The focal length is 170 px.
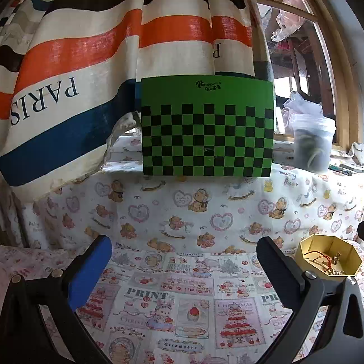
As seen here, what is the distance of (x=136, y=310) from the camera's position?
15.3cm

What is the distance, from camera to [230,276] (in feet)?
0.700

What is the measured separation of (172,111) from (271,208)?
0.205 metres

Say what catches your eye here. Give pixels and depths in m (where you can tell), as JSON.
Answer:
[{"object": "striped curtain", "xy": [72, 84], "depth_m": 0.195}, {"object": "box", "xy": [351, 263]}]

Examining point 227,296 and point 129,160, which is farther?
point 129,160

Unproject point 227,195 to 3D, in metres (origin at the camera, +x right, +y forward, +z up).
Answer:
(0.066, 0.246, -0.020)

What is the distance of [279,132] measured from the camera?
1.248ft

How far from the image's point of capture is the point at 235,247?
27.1cm

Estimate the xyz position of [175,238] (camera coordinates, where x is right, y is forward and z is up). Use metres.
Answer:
(-0.011, 0.270, -0.093)

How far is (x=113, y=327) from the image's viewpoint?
12.6cm

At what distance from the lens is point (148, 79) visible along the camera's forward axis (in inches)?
7.41

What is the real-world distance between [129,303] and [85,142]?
0.772 ft

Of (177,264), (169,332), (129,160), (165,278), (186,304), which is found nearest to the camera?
(169,332)

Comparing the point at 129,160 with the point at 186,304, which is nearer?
the point at 186,304

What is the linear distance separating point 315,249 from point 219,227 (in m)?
0.200

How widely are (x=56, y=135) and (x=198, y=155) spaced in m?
0.212

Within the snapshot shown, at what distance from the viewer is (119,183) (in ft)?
0.838

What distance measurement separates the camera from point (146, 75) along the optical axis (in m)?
0.277
